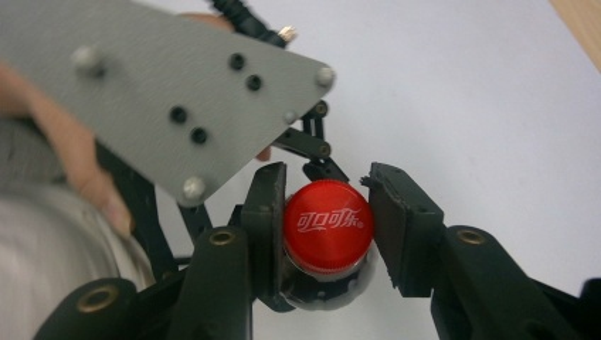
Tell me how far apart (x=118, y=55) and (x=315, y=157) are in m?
0.117

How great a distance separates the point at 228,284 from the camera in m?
0.068

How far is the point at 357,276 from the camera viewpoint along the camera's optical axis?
0.140 m

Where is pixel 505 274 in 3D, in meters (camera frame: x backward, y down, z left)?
(-0.069, 0.024, -0.047)

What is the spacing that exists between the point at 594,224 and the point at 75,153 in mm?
395

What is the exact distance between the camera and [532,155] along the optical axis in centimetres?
30.7

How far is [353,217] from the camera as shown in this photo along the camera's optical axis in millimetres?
112

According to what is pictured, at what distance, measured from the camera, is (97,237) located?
31.3 cm

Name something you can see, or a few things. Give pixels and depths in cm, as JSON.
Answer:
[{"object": "red cap", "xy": [328, 225], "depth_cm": 11.0}]

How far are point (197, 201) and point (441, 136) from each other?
30.1cm

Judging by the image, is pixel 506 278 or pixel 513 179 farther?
pixel 513 179

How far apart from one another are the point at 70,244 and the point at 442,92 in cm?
40.3

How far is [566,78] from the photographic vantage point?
0.336 metres

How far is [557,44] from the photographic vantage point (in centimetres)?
35.0

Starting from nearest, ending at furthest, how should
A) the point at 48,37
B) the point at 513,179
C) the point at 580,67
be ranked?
the point at 48,37 < the point at 513,179 < the point at 580,67

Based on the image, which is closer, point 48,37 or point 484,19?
point 48,37

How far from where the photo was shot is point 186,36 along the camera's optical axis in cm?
6.5

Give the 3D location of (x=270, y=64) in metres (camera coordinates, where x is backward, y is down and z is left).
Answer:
(-0.073, -0.025, 0.007)
